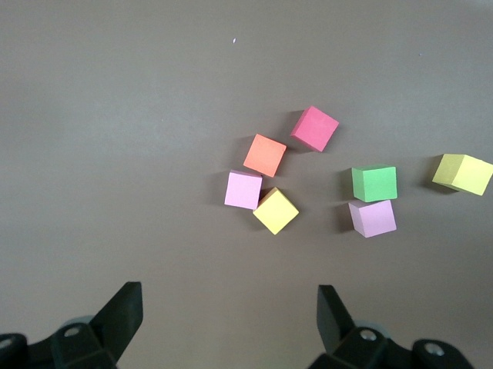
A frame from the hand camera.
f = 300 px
To aim directly at the pink block at x=313, y=130, the end effector must shift, in its own camera frame, up.
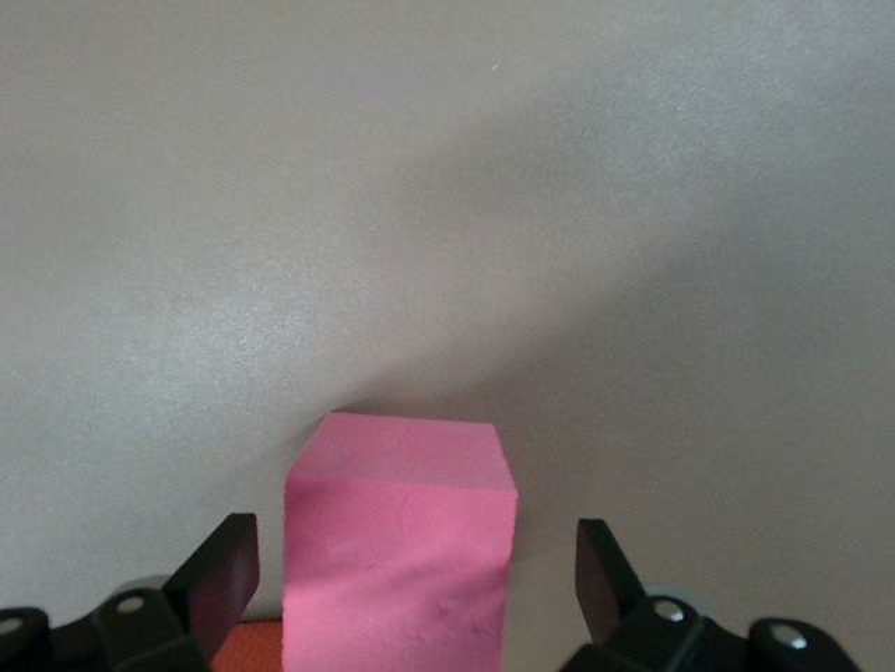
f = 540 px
To aim directly at the pink block, the end effector must shift, in its own camera frame, up.
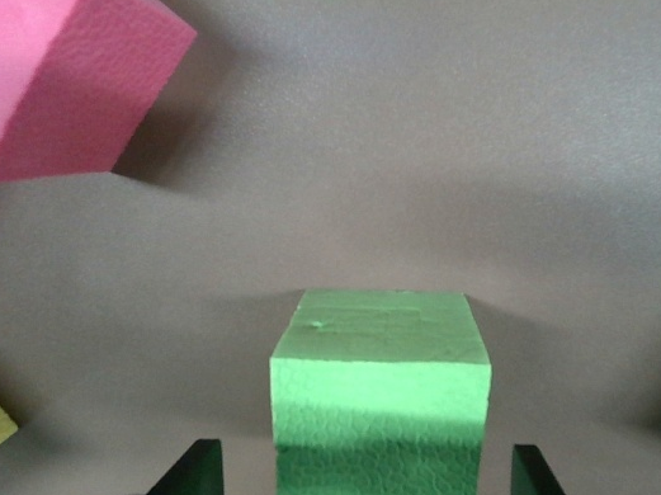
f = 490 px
To aim directly at the pink block at x=85, y=48, the end effector must shift, in its own camera frame, up.
